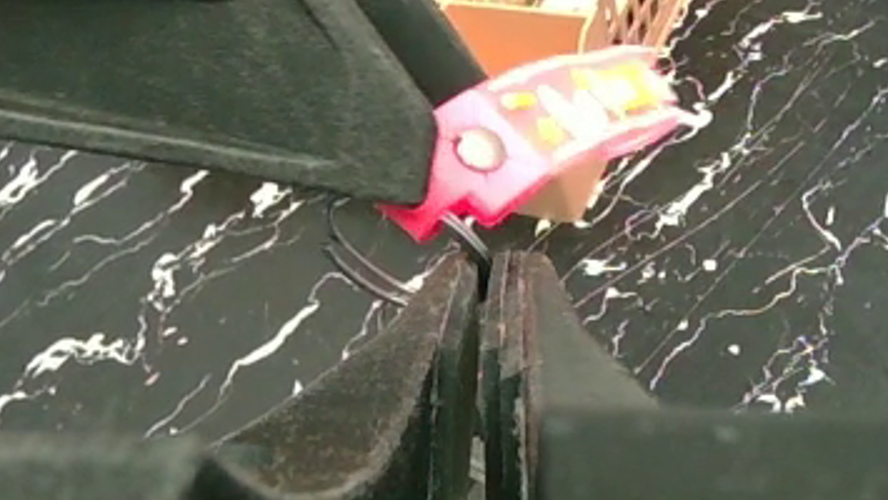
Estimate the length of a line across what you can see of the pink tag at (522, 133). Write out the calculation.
True size ≈ 1.7 cm
Opposite edges: (495, 80), (547, 183)
Apparent size = √((547 - 495)² + (183 - 80)²) = 115 px
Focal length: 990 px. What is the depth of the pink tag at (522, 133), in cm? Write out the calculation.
Depth = focal length × true size / apparent size = 990 × 1.7 / 115 = 14.6 cm
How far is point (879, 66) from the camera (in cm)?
54.5
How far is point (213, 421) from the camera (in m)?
0.471
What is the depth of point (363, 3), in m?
0.159
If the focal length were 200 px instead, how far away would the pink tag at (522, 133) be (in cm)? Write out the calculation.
Depth = focal length × true size / apparent size = 200 × 1.7 / 115 = 3.0 cm
